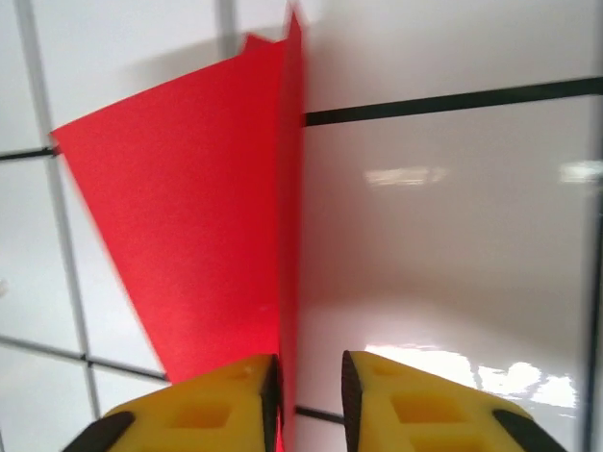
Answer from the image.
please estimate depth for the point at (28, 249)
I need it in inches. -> Estimated at 7.4 inches.
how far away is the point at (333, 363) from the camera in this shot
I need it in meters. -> Somewhere near 0.127 meters.
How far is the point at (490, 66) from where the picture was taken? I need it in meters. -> The depth is 0.093 meters.
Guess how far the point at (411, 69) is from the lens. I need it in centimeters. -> Roughly 10.1 centimeters.
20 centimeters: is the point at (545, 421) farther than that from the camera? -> no
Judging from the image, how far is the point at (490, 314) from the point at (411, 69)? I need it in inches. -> Just about 2.8 inches.
